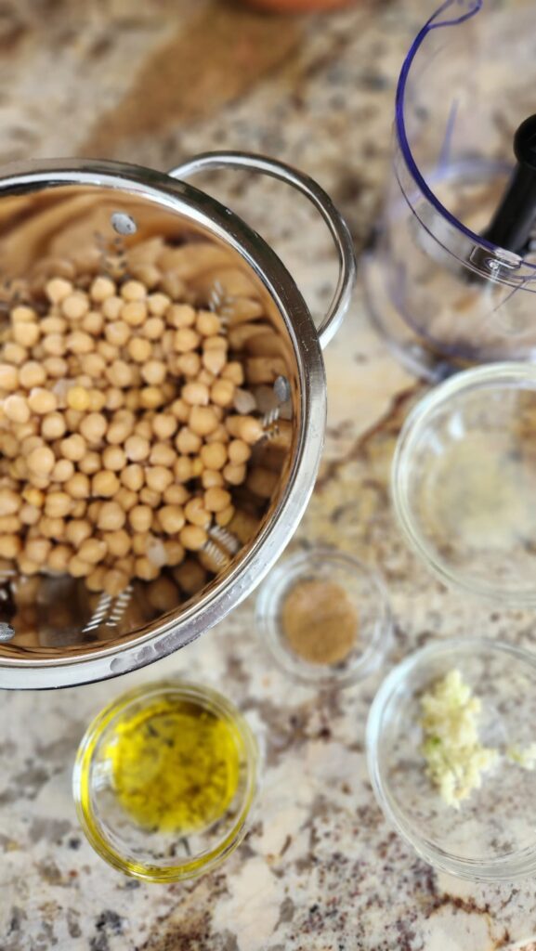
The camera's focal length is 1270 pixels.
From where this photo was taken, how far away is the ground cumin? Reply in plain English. The estimated depth of the ground cumin from the camera is 606 mm.
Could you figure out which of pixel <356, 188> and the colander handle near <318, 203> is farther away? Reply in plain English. Comparing the colander handle near <318, 203> and pixel <356, 188>, the more distant object is pixel <356, 188>.
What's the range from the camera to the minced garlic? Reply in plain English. The camera's distance to the minced garlic comes out to 580 mm.
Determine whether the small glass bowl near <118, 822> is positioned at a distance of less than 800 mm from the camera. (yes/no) yes
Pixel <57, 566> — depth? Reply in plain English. Pixel <57, 566> lies at roughly 584 mm from the camera.
